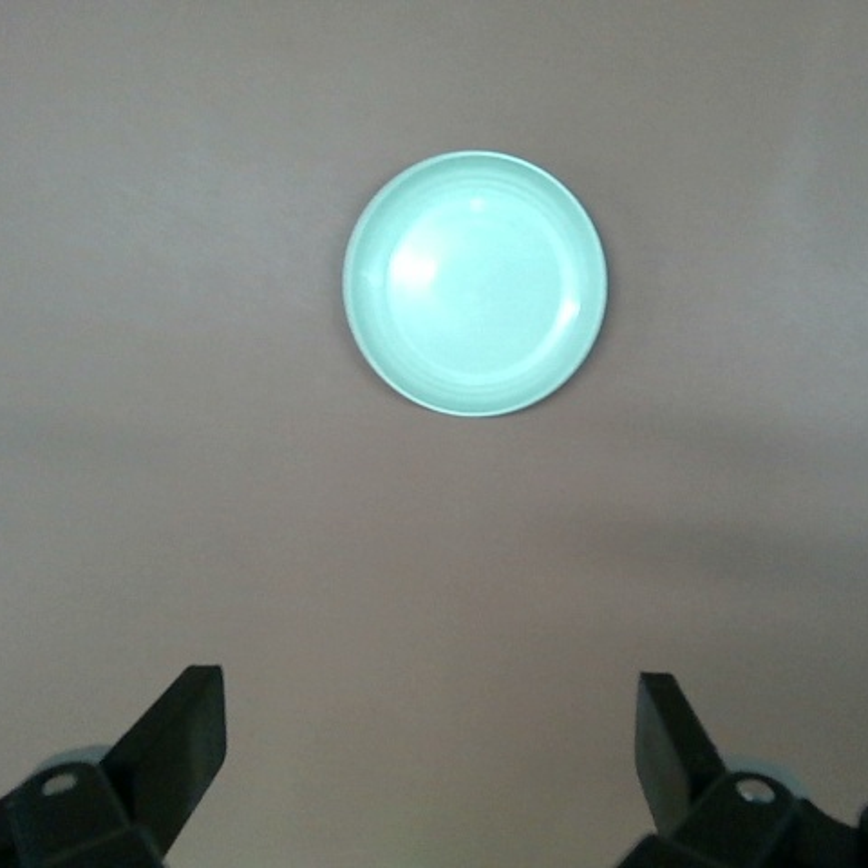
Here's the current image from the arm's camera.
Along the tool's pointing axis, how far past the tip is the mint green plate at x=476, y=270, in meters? 0.407
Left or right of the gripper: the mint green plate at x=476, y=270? right
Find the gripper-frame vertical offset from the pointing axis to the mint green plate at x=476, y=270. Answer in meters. up 0.163
